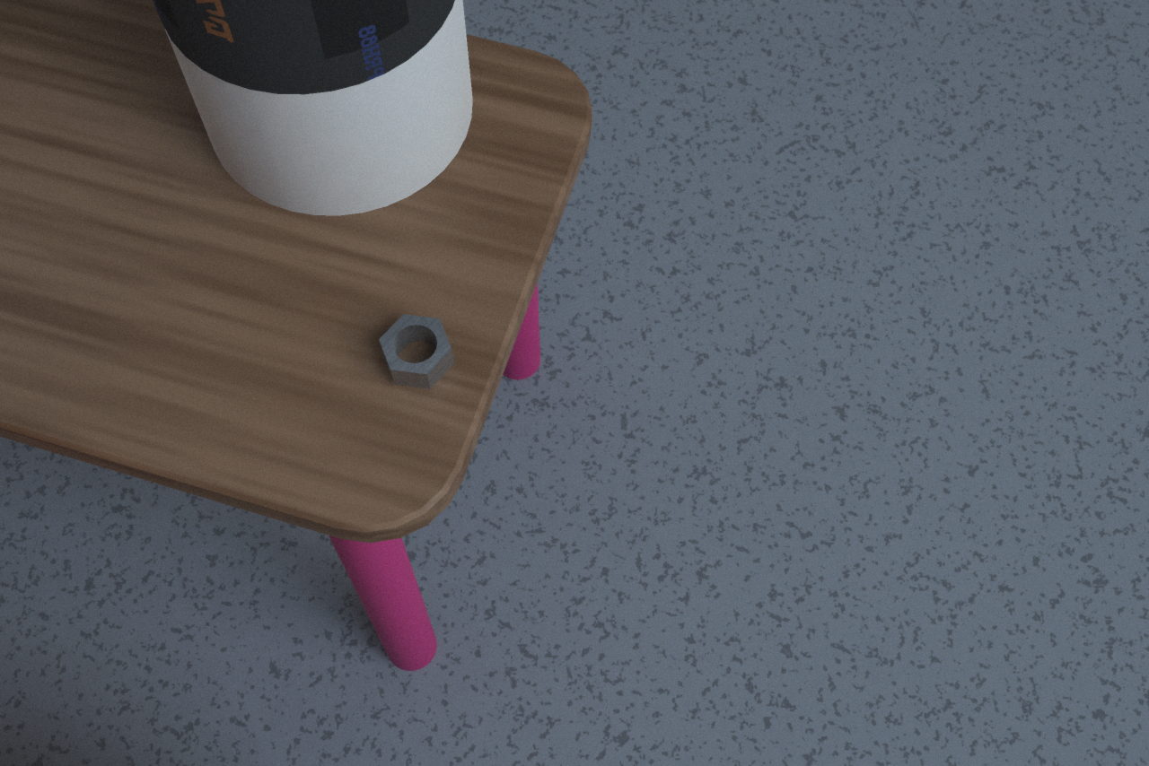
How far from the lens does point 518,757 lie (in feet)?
1.150

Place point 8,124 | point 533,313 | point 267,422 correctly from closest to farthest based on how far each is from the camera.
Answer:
point 267,422 → point 8,124 → point 533,313

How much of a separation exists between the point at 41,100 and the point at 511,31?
0.224 m

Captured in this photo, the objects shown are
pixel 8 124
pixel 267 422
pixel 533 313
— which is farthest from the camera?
pixel 533 313

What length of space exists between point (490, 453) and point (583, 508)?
3.5 cm

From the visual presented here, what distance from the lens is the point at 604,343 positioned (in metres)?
0.411

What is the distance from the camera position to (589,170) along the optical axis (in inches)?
17.44

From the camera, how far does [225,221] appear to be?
0.881ft

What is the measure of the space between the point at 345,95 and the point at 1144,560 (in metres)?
0.282

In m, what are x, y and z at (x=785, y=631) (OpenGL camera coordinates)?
(0.062, -0.074, -0.368)

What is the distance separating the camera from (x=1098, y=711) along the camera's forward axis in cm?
35.7

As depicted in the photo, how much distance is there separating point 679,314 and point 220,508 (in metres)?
0.161

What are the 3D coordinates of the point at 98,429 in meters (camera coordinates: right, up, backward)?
(-0.094, -0.009, -0.246)

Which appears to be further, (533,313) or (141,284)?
(533,313)

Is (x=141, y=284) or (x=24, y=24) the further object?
(x=24, y=24)

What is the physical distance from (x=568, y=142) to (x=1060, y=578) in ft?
0.690

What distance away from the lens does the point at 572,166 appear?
0.277 metres

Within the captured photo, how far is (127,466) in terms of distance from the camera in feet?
0.801

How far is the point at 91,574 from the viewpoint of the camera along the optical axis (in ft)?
1.227

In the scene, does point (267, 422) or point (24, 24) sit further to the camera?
point (24, 24)

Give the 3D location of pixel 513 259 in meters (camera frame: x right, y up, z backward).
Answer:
(-0.013, 0.026, -0.265)

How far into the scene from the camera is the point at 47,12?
29.5cm

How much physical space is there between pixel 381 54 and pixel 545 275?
0.195 meters
